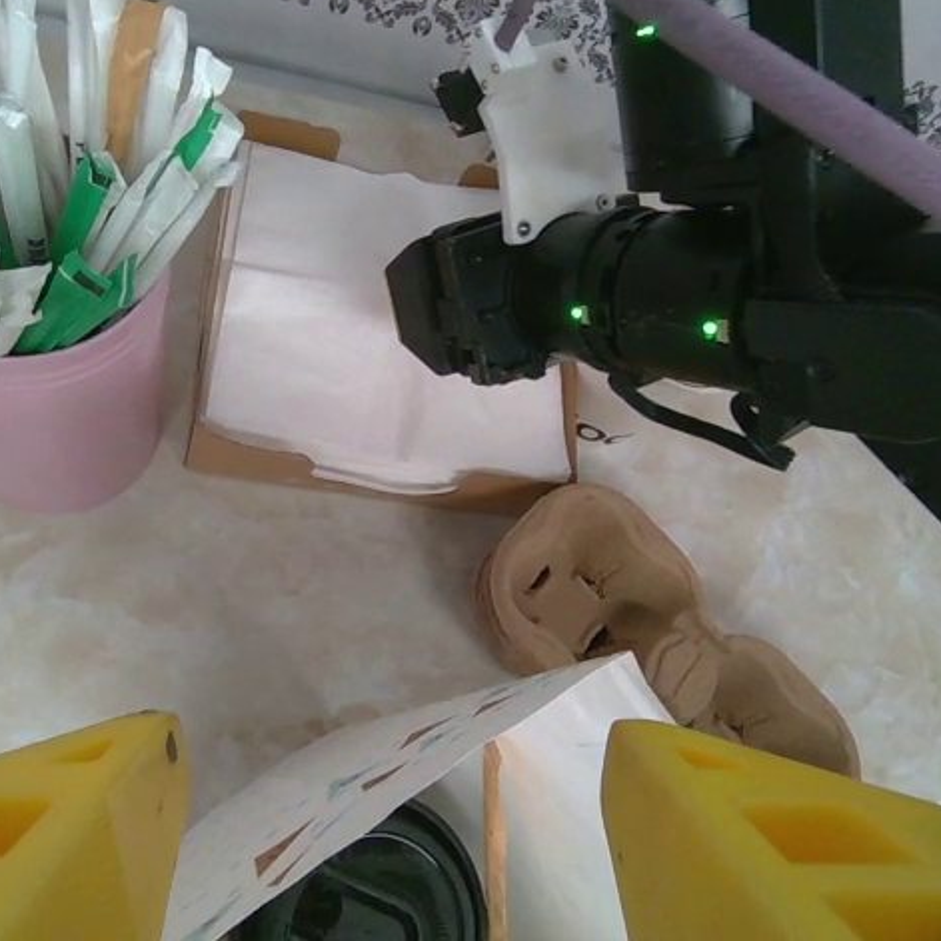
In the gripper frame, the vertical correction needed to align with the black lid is 167 mm down.
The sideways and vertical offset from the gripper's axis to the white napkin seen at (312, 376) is 45 mm left and 68 mm down.
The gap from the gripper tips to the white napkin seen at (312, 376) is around 339 mm.
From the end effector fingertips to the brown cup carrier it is 356 mm.
